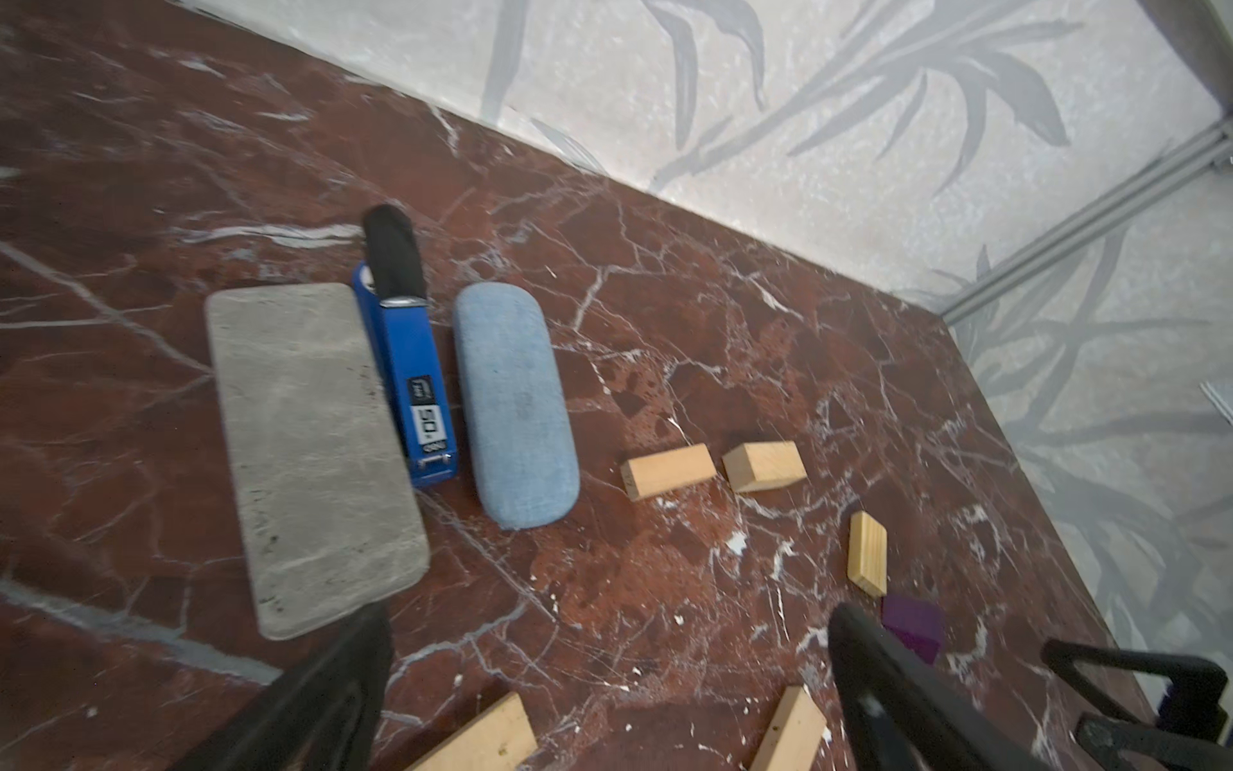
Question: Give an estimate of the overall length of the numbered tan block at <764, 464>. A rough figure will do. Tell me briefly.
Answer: About 7 cm.

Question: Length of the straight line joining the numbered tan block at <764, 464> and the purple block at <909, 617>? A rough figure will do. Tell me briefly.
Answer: Best guess: 18 cm.

